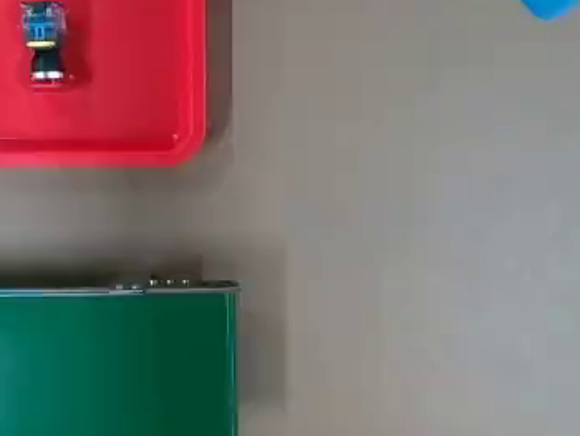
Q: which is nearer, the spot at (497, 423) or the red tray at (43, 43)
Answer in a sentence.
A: Comparing how far the spot at (497, 423) and the red tray at (43, 43) are from the camera, the nearer is the red tray at (43, 43).
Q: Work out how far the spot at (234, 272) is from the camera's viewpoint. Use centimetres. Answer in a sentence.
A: Measured from the camera, the spot at (234, 272) is 62.8 centimetres away.
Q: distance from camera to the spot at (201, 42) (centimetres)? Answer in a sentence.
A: Looking through the camera, the spot at (201, 42) is about 56.1 centimetres away.
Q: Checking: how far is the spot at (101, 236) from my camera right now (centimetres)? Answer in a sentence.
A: Relative to the camera, the spot at (101, 236) sits at a depth of 61.1 centimetres.
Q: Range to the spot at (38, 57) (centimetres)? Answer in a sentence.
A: Relative to the camera, the spot at (38, 57) sits at a depth of 54.9 centimetres.
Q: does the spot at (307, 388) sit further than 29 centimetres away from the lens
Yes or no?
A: Yes
